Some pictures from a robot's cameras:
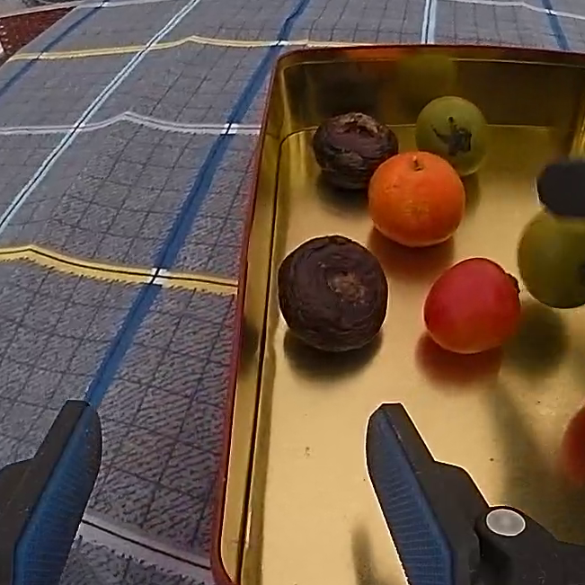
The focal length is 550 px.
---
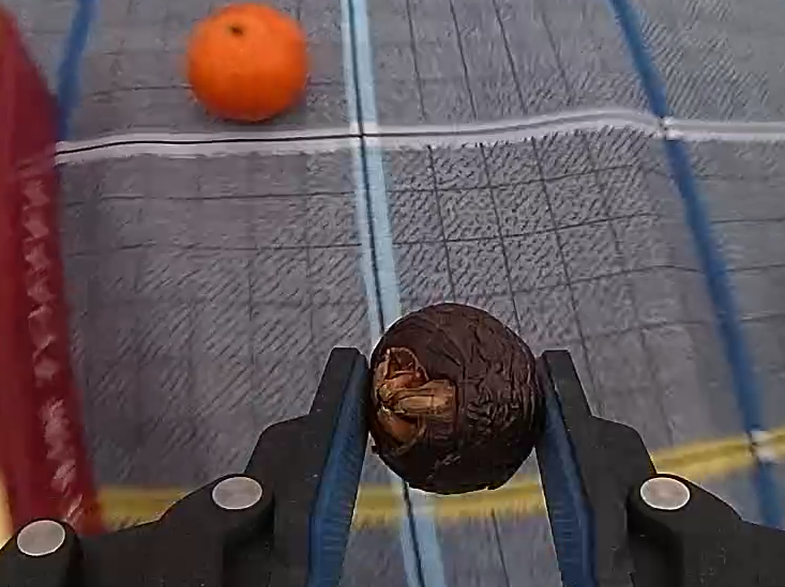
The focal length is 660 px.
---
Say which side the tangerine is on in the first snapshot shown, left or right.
right
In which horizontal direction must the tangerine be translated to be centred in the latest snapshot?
right
